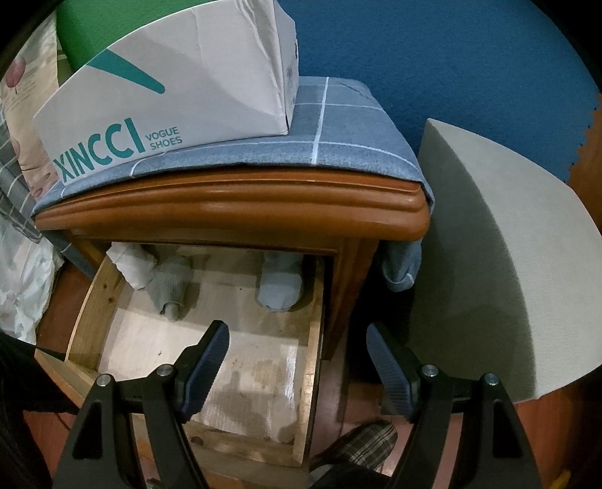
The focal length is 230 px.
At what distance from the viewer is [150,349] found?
0.274 metres

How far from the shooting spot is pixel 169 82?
0.104m

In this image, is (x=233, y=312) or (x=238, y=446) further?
(x=233, y=312)

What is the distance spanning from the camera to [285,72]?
0.125m

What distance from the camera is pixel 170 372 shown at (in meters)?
0.068

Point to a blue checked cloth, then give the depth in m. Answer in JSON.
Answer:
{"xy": [338, 127], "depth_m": 0.153}

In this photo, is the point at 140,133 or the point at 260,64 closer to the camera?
the point at 260,64

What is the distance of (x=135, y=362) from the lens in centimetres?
26.0

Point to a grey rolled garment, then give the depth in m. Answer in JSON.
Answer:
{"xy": [169, 282], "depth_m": 0.304}

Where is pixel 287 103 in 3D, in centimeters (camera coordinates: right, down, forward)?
(-0.7, -11.7, 14.4)

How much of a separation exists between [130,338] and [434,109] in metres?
0.719

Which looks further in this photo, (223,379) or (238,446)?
(223,379)

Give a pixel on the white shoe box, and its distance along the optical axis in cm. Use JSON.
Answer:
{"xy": [169, 94], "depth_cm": 11.2}

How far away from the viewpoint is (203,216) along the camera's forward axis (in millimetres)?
126

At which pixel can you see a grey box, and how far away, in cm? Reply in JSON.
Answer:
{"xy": [489, 245], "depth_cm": 14.6}

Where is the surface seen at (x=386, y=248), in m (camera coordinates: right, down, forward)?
(0.081, -0.010, 0.196)

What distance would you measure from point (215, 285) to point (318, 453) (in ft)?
1.367

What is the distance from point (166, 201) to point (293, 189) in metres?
0.081

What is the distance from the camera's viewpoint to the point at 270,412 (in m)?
0.228

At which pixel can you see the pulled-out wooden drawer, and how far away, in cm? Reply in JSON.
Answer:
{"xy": [312, 357], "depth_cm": 20.6}

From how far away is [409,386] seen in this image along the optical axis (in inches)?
2.52

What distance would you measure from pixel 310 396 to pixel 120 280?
0.368 meters

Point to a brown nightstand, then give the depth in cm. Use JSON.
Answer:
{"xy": [233, 209], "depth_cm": 12.2}
